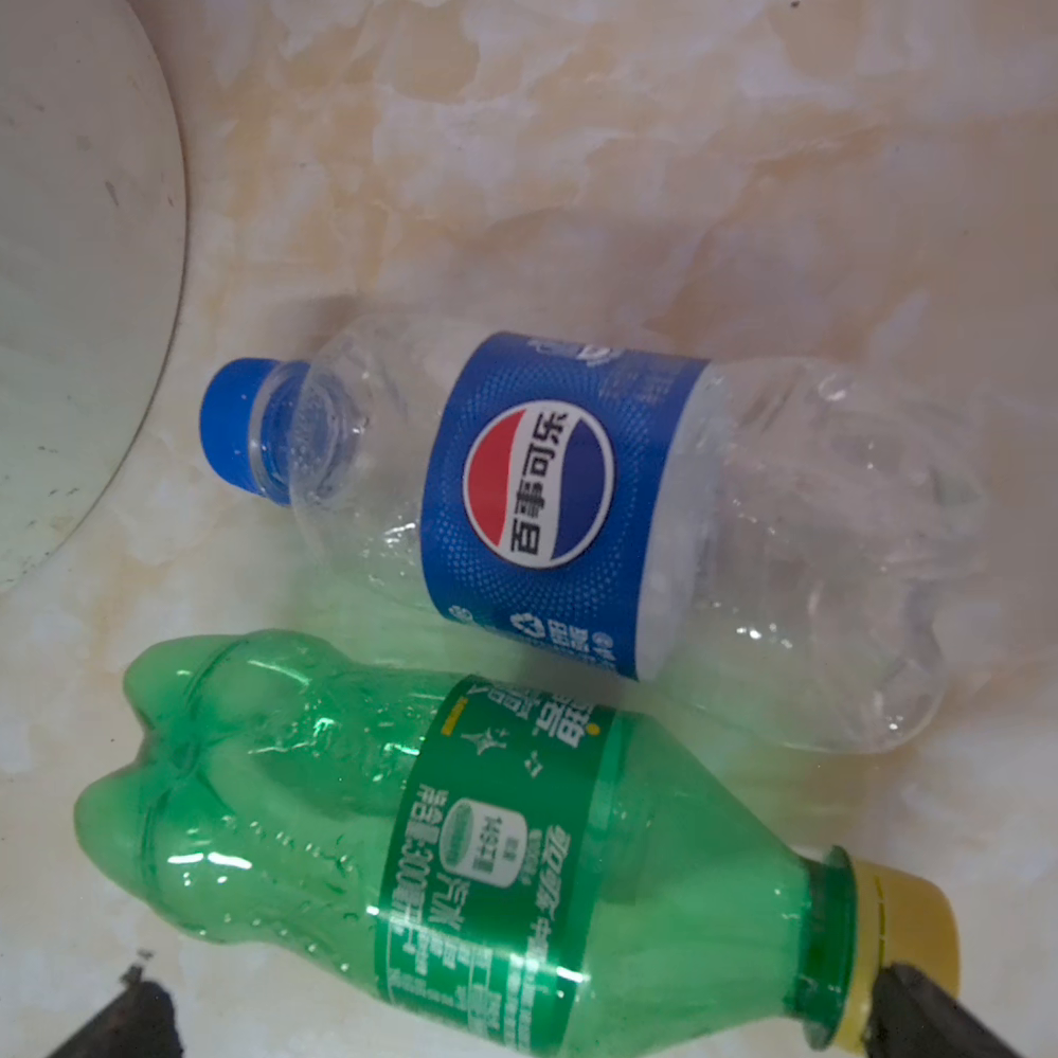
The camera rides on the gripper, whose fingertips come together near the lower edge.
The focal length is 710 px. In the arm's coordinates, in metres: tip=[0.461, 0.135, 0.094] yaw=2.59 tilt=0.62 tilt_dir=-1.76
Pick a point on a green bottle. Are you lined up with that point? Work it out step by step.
Green bottle: pixel (414, 848)
Going straight down, the gripper lands at: (541, 960)
Gap right in the image ~ -0.021 m
Gap up in the image ~ 0.015 m
Image right, in the arm's axes = (cos(yaw), sin(yaw)) = (cos(2.59), sin(2.59)) = (-0.852, 0.524)
Image up, in the arm's axes = (-sin(yaw), cos(yaw)) = (-0.524, -0.852)
Move = gap right * image right + gap up * image up = -0.021 * (-0.852, 0.524) + 0.015 * (-0.524, -0.852) = (0.010, -0.024) m
Target = tip + move = (0.461, 0.135) + (0.010, -0.024) = (0.471, 0.111) m
Length of the move = sqrt(0.010**2 + (-0.024)**2) = 0.026 m
Lined up (within 0.02 m)? 0.026 >= 0.02, so no
